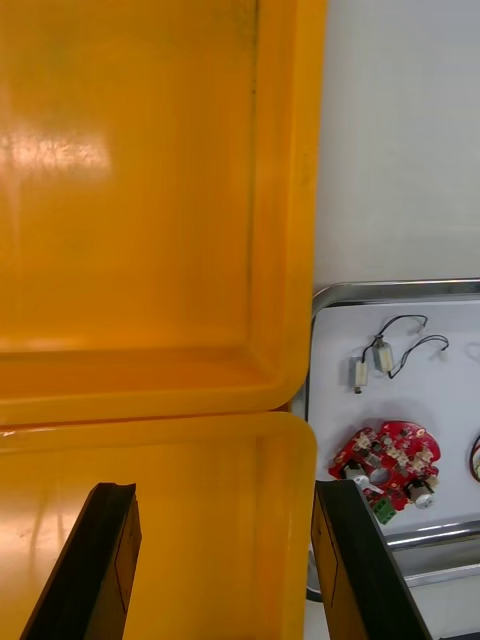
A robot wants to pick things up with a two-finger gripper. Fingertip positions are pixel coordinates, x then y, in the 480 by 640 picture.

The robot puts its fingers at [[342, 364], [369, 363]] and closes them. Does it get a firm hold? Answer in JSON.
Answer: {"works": true}

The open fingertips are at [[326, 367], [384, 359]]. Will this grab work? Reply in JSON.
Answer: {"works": true}

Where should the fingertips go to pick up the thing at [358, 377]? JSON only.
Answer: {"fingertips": [[336, 375], [373, 372]]}

